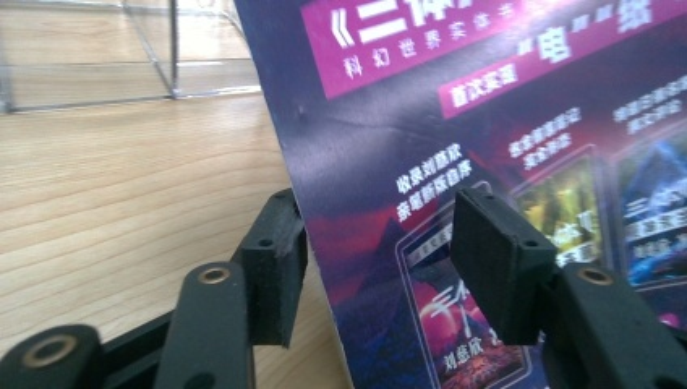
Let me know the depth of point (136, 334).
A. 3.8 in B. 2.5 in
B
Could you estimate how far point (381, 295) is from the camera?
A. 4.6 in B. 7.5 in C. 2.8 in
A
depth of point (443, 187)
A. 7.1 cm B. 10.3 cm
B
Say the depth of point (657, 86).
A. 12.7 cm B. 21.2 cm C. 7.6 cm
A
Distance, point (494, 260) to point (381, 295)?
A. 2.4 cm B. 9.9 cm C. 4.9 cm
C
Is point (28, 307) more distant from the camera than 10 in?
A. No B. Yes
A
